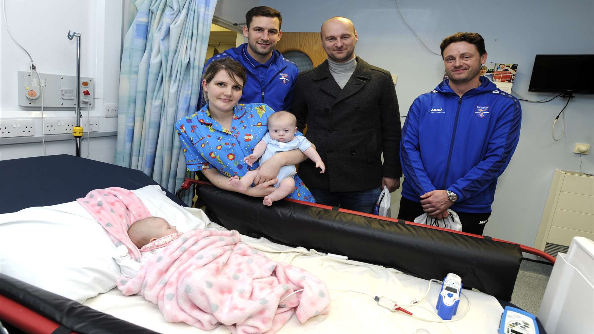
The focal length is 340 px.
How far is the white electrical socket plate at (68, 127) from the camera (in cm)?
189.1
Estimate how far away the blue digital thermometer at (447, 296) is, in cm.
123.7
